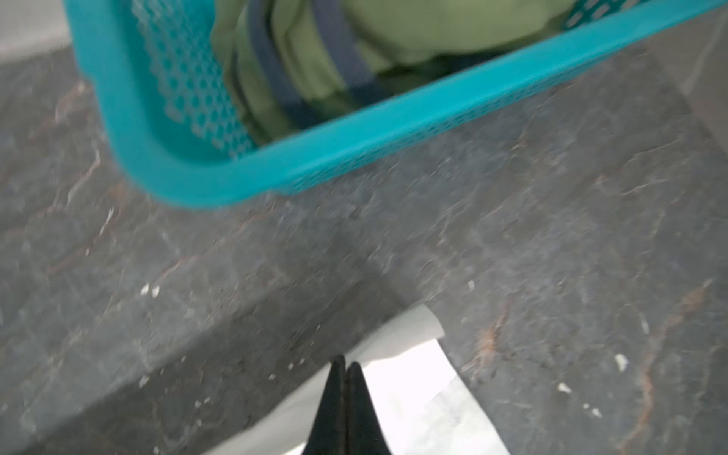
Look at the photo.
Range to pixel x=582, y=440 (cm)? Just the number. 16.6
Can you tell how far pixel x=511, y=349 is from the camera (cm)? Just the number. 17.6
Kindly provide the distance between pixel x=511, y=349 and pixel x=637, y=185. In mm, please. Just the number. 169
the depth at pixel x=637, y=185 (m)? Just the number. 0.207
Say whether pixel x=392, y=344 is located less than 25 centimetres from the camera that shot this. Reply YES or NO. YES
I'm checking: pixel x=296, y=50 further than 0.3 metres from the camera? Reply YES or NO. NO
